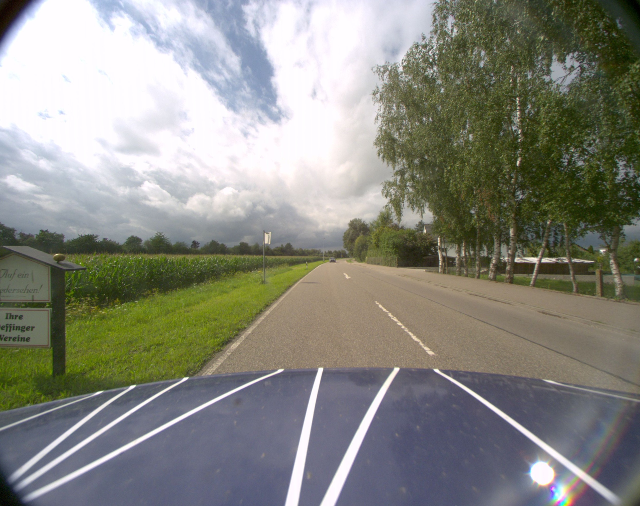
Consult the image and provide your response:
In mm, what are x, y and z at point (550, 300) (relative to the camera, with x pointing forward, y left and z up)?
(7150, -7312, -1429)

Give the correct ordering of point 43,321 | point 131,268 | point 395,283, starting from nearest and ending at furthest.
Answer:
point 43,321
point 131,268
point 395,283

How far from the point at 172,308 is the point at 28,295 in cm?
487

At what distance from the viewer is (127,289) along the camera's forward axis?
949cm

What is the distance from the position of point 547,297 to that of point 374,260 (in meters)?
30.1

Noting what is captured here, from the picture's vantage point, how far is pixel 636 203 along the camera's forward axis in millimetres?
6822

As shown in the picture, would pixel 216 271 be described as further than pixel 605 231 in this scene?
Yes

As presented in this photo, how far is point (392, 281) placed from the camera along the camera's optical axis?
1344 cm

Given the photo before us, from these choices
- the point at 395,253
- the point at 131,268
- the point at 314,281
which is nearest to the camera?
the point at 131,268

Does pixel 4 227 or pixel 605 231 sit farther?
pixel 4 227

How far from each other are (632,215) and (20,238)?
4579 inches

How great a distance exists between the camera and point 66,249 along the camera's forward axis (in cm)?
7563

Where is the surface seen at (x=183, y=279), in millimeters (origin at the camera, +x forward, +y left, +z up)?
(13217, 8110, -1377)

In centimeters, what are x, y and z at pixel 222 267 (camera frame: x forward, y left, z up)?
(1861, 820, -97)

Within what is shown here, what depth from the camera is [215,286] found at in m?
12.6

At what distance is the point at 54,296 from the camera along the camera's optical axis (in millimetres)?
2817

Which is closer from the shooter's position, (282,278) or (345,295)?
(345,295)

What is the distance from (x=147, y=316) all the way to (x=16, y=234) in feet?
339

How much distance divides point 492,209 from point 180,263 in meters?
15.4

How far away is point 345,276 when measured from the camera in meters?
17.1

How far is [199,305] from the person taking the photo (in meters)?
8.14

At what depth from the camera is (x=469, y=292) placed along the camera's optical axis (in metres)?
8.82

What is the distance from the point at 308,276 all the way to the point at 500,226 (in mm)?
12933
